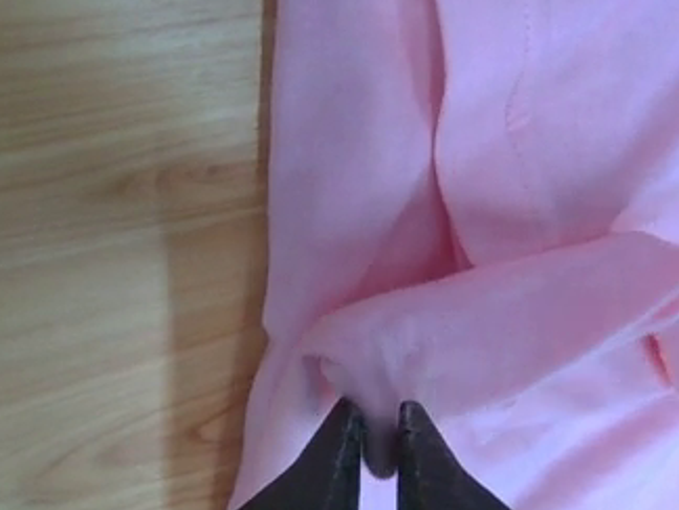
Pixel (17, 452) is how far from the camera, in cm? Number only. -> 16.9
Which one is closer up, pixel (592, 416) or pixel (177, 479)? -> pixel (177, 479)
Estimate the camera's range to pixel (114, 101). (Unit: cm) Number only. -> 13.9
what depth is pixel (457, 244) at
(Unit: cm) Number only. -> 18.9
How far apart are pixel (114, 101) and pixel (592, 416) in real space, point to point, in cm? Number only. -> 16.6
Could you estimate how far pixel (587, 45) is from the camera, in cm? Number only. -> 17.0
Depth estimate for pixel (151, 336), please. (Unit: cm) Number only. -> 16.9
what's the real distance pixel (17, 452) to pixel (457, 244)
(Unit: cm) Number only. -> 10.5
